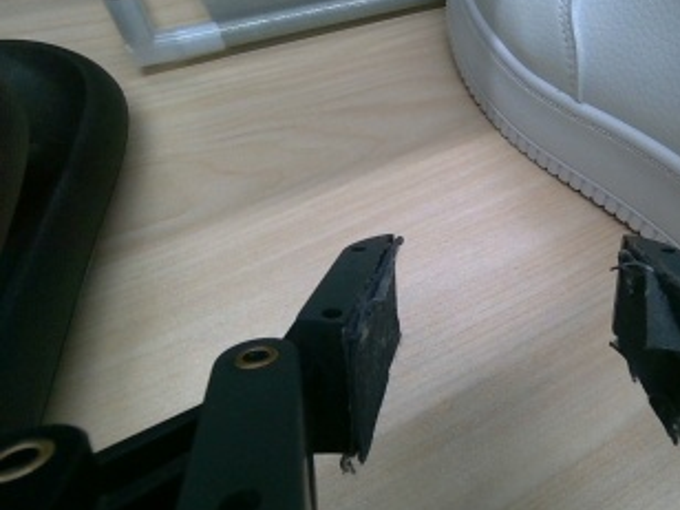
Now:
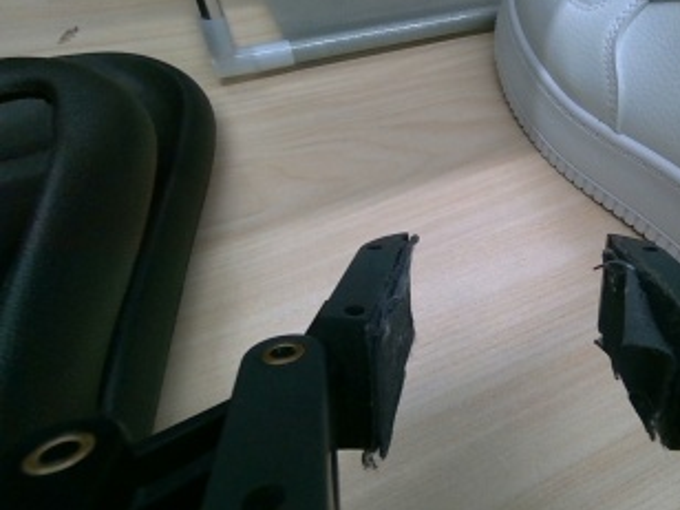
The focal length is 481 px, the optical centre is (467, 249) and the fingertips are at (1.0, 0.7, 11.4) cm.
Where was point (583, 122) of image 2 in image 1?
[542, 93]
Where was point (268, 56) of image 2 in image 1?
[193, 40]
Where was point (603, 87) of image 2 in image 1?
[561, 51]
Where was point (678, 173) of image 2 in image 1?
[648, 142]
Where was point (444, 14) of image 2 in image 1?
out of view
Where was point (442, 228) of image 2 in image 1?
[391, 220]
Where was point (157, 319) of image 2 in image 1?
[37, 346]
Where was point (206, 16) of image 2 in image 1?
out of view
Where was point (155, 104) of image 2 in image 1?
[52, 97]
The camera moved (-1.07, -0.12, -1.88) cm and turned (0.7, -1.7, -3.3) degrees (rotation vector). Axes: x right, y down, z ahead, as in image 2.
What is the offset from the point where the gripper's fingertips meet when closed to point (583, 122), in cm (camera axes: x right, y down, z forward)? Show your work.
Match in image 1: (542, 93)
Lens distortion: small
Without the rotation = (542, 93) rotated by (-0.7, 1.7, 3.3) degrees = (565, 104)
Shift in x = 565 - 583 = -18 px
Pixels from centre = 565 - 467 = 98 px
Depth = (focal length * move right - pixels from centre * move ahead) / shift = (481 * (-1.07) - 98 * (-1.88)) / (-18) = (-514.67 - (-184.24)) / (-18) = -330.43 / (-18) = 18.4 cm
Right of the camera = (x - centre x) * depth / focal length = (583 - 467) * 18.4 / 481 = 4.4 cm
Down from the camera = (y - centre y) * depth / focal length = (122 - 249) * 18.4 / 481 = -4.9 cm
Offset = (right, down, depth) - fingertips = (4.4, -4.9, 18.4) - (1.0, 0.7, 11.4) = (3.4, -5.6, 7.0) cm
Between the fingers? no
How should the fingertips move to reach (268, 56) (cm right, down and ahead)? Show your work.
Match in image 1: (193, 40)
Lens distortion: small
Without the rotation = (193, 40) rotated by (-0.7, 1.7, 3.3) degrees = (225, 36)
Shift in x = 225 - 268 = -43 px
Pixels from centre = 225 - 467 = -242 px
Depth = (focal length * move right - pixels from centre * move ahead) / shift = (481 * (-1.07) - (-242) * (-1.88)) / (-43) = (-514.67 - 454.96) / (-43) = -969.63 / (-43) = 22.5 cm
Right of the camera: about -9.5 cm
Down from the camera: about -9.2 cm
Offset = (right, down, depth) - fingertips = (-9.5, -9.2, 22.5) - (1.0, 0.7, 11.4) = (-10.5, -9.9, 11.1) cm
Between the fingers? no
